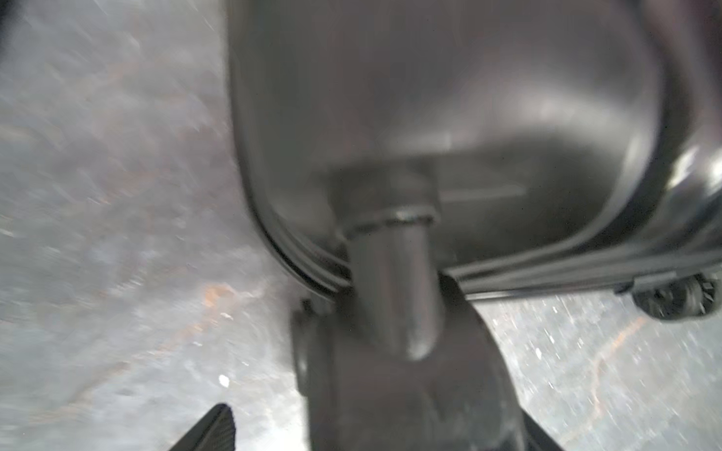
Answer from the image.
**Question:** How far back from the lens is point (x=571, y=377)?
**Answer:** 11.7 inches

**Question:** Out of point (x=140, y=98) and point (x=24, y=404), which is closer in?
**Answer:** point (x=24, y=404)

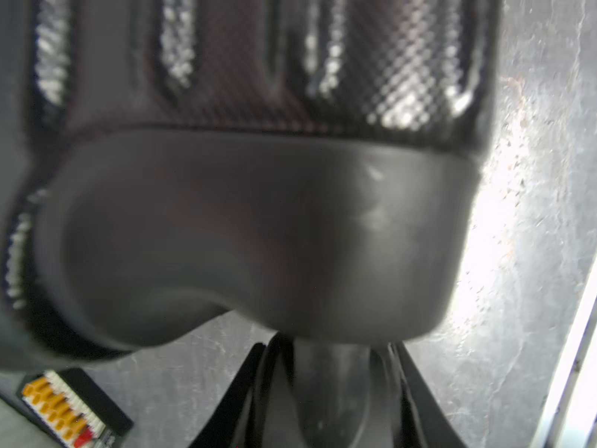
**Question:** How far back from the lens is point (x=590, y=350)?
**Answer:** 7.9 inches

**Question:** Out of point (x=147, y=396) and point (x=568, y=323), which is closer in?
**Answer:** point (x=568, y=323)

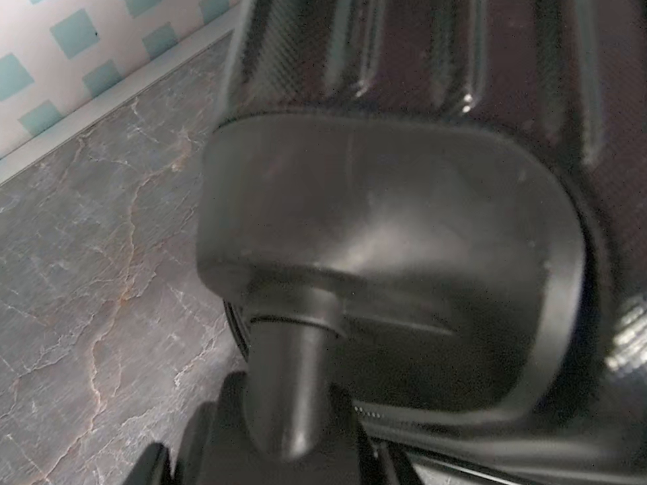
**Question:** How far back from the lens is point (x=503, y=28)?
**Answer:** 3.5 inches

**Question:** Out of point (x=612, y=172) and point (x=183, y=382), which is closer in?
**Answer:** point (x=612, y=172)

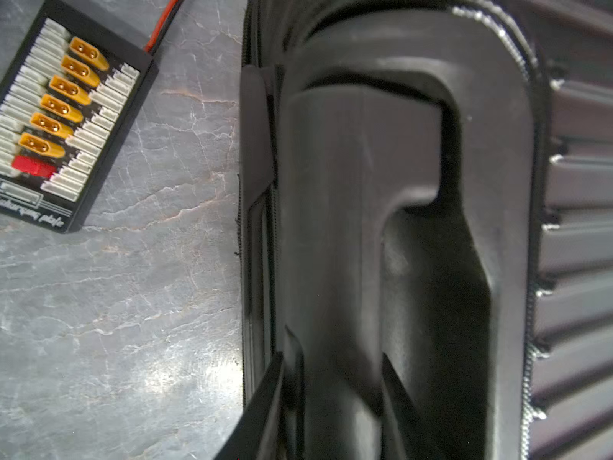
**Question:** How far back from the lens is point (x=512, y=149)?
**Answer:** 2.6 inches

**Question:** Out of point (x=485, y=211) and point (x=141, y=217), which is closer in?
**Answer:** point (x=485, y=211)

